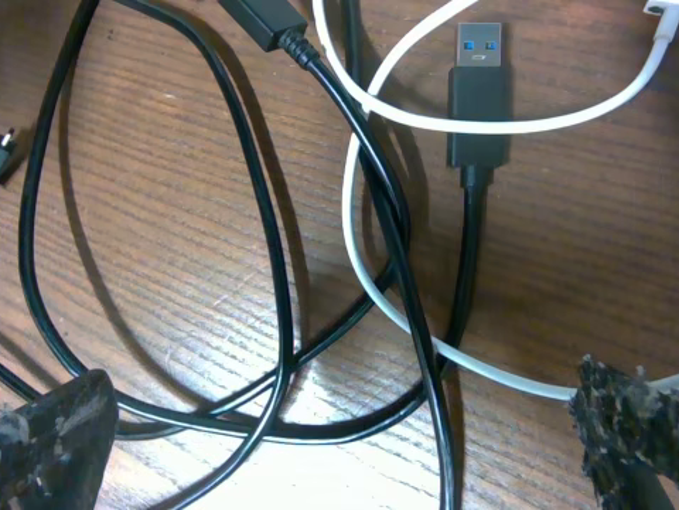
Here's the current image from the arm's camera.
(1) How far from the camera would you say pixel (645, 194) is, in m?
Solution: The depth is 0.121 metres.
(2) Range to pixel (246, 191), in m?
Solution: Its depth is about 0.152 metres.
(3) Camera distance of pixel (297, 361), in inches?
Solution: Somewhere near 5.6 inches.
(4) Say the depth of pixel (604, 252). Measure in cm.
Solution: Roughly 12.3 centimetres from the viewpoint.
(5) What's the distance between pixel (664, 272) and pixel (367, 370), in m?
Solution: It's about 0.084 metres.
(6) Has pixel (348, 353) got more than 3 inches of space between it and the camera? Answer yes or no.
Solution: yes
